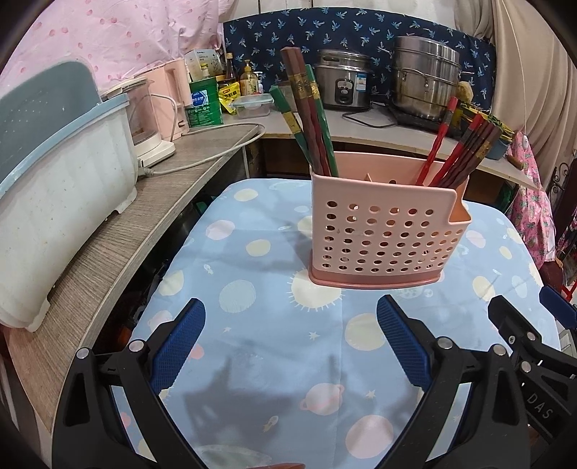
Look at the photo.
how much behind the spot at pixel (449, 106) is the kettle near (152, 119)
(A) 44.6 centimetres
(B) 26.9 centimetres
B
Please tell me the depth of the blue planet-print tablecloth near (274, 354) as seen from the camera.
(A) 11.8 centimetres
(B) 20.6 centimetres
B
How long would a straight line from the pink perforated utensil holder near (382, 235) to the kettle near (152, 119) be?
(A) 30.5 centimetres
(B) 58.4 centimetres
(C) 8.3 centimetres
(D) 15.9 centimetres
B
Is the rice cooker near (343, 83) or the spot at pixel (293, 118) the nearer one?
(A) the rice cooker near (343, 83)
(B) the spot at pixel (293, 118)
B
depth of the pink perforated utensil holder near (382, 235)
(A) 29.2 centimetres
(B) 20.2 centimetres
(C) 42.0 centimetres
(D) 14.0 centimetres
B
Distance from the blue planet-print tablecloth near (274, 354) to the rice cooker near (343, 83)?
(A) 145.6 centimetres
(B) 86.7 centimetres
B
